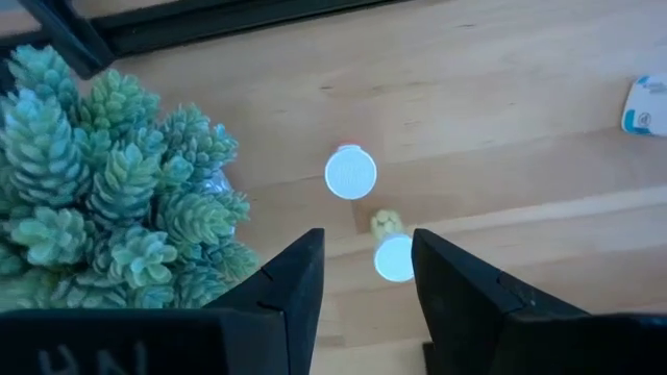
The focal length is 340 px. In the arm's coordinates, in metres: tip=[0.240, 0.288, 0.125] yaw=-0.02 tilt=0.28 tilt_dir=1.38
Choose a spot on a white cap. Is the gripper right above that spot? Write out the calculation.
White cap: at (350, 170)
Where the gripper would land: (343, 203)
Error right in the image ≈ 0.000 m
Error up in the image ≈ 0.024 m
Image right, in the arm's axes = (cos(yaw), sin(yaw)) = (cos(-0.02), sin(-0.02)) = (1.000, -0.020)
Image up, in the arm's axes = (-sin(yaw), cos(yaw)) = (0.020, 1.000)
Move = error right * image right + error up * image up = 0.000 * (1.000, -0.020) + 0.024 * (0.020, 1.000) = (0.000, 0.024) m
New position = tip + move = (0.240, 0.288) + (0.000, 0.024) = (0.240, 0.312) m
Distance to move = sqrt(0.000^2 + 0.024^2) = 0.024 m
Lined up (within 0.02 m)? 0.024 >= 0.02, so no
